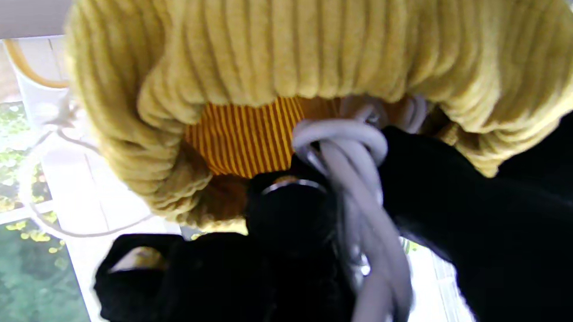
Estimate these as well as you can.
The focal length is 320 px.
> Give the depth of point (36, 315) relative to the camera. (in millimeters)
approximately 330 mm
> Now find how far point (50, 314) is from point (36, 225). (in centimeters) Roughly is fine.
approximately 10 cm
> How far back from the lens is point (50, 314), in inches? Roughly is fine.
approximately 13 in
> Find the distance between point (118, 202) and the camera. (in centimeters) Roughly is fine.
approximately 40 cm
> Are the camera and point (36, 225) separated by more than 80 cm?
no
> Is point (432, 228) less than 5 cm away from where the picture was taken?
no
